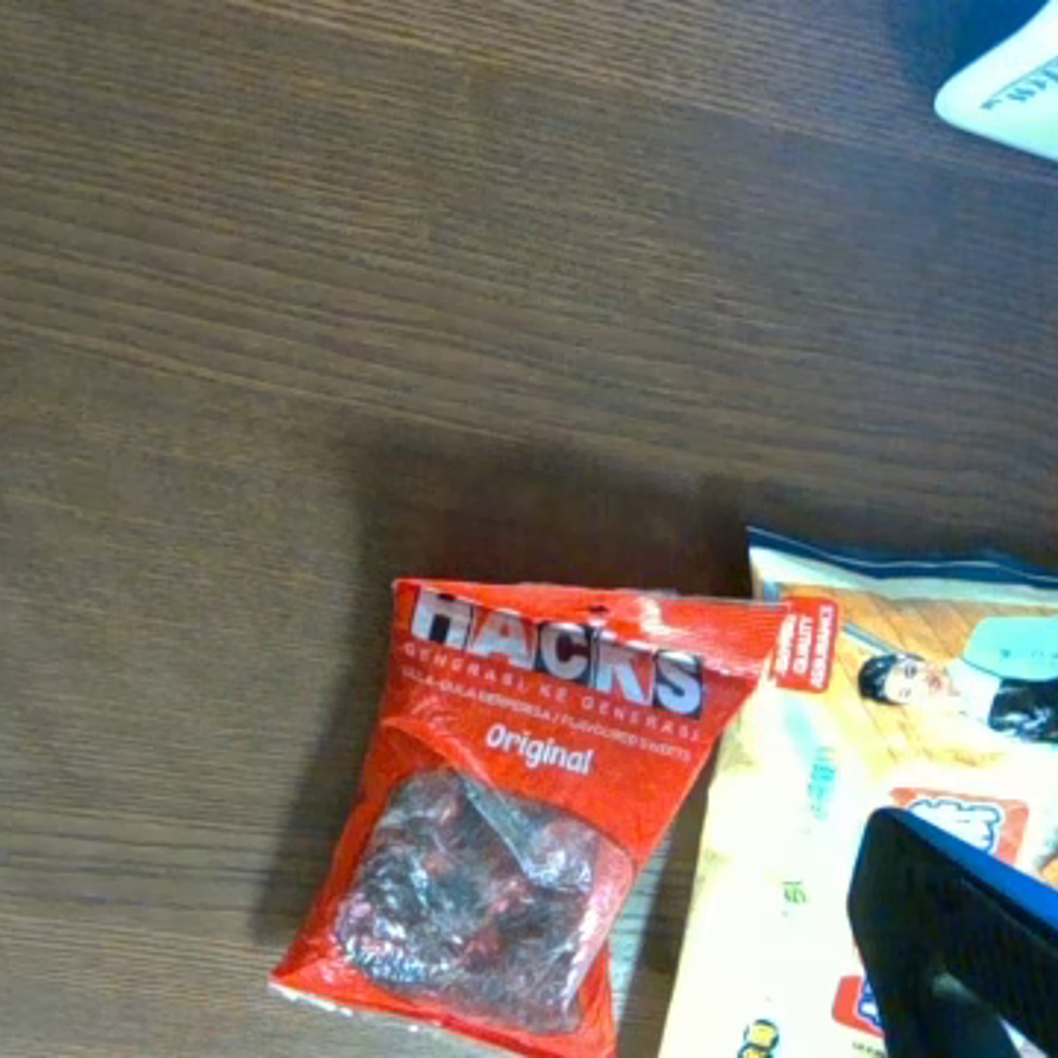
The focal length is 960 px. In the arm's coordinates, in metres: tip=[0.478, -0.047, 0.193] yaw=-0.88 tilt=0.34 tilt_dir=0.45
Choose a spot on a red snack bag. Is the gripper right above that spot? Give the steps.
Red snack bag: at (568, 692)
Where the gripper would land: (333, 558)
Offset right in the picture ≈ 0.066 m
Offset up in the picture ≈ -0.034 m
Picture right, in the arm's axes = (cos(yaw), sin(yaw)) = (cos(-0.88), sin(-0.88)) = (0.637, -0.771)
Picture up, in the arm's axes = (-sin(yaw), cos(yaw)) = (0.771, 0.637)
Move = offset right × picture right + offset up × picture up = 0.066 × (0.637, -0.771) + (-0.034) × (0.771, 0.637) = (0.016, -0.073) m
New position = tip + move = (0.478, -0.047) + (0.016, -0.073) = (0.494, -0.120) m
Distance to move = √(0.016² + (-0.073)²) = 0.075 m
Lined up (within 0.02 m)? 0.075 ≥ 0.02, so no
